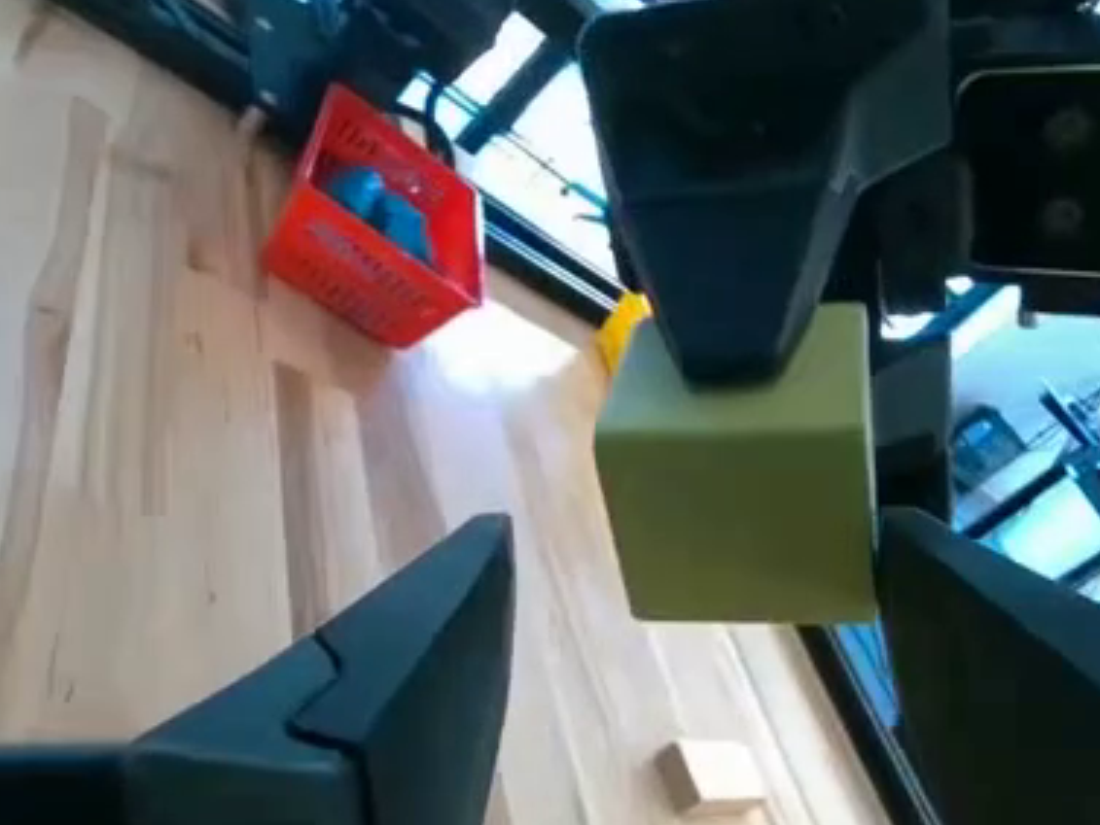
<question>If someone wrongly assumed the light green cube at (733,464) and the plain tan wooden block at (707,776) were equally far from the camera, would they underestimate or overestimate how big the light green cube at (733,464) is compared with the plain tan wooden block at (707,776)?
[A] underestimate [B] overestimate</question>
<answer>B</answer>
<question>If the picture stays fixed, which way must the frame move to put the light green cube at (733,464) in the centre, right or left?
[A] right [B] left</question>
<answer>A</answer>
